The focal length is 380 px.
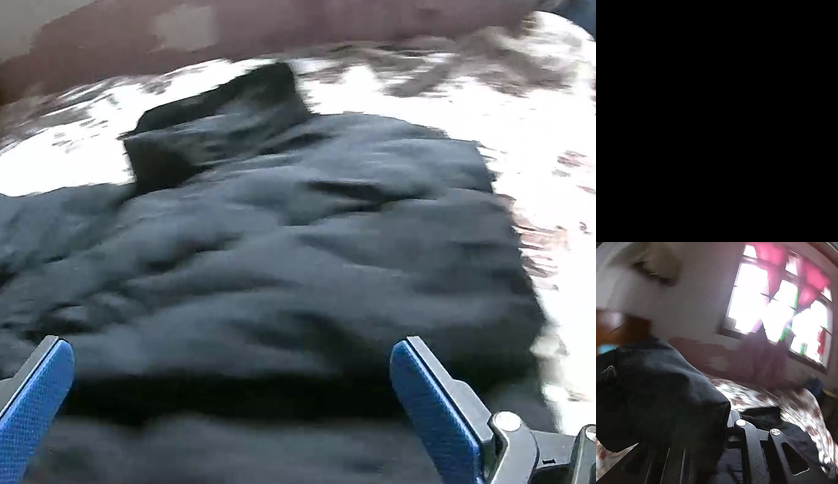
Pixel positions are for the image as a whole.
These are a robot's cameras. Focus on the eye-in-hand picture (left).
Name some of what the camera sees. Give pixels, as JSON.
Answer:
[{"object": "bed", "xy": [593, 185]}, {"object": "black jacket", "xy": [256, 260]}]

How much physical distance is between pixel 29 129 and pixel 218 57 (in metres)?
0.683

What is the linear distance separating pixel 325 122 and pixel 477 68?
722 mm

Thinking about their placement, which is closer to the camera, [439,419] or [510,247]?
[439,419]

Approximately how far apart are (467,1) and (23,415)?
1.356 m

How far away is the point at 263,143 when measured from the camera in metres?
0.400

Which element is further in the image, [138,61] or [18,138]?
[138,61]

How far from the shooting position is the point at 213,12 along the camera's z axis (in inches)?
41.64

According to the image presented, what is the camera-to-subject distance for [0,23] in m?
1.007

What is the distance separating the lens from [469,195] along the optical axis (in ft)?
0.834

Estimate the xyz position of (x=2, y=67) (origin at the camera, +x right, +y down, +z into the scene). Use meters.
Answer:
(-1.252, -0.780, 1.137)

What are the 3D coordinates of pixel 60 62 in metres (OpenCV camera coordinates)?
(-0.919, -0.727, 1.160)

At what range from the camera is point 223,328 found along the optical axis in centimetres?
20.4

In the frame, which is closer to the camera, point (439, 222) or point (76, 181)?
point (439, 222)

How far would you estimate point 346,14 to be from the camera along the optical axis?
0.995m

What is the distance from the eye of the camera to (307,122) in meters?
0.404

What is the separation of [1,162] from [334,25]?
986mm

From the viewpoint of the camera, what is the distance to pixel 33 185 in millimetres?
478
